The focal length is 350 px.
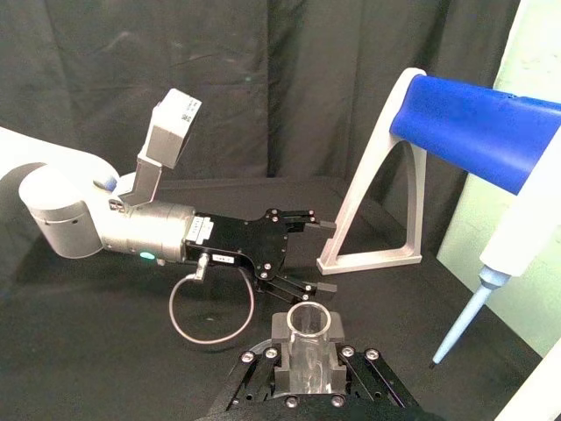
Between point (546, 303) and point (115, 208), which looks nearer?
point (115, 208)

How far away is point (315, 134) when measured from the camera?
2.569ft

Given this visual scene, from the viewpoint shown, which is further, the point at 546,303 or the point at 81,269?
the point at 546,303

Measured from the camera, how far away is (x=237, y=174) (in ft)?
2.590

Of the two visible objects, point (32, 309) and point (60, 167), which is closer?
point (60, 167)

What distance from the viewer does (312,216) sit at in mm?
380

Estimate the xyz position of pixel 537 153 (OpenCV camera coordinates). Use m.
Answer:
(0.189, -0.043, 0.250)

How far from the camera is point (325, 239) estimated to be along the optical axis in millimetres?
577

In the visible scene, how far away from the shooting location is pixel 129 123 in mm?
694

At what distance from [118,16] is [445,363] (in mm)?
730

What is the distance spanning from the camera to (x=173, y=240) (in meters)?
0.324

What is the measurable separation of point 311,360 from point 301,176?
2.306ft

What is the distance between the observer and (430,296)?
1.563 feet

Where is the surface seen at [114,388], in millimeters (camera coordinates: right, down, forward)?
(-155, 166, 320)

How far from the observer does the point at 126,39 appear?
2.039 ft

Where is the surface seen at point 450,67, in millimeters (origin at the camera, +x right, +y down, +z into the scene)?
(367, -307, 733)

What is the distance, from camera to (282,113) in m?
0.747

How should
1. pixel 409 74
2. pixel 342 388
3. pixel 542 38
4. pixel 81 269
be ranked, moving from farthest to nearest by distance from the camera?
pixel 542 38, pixel 81 269, pixel 409 74, pixel 342 388

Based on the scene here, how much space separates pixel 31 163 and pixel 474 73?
0.811m

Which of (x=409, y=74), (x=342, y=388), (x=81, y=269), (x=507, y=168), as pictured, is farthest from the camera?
(x=81, y=269)

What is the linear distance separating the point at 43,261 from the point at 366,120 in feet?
2.175

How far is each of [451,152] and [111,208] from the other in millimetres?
319

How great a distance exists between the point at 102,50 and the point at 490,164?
65.5 centimetres
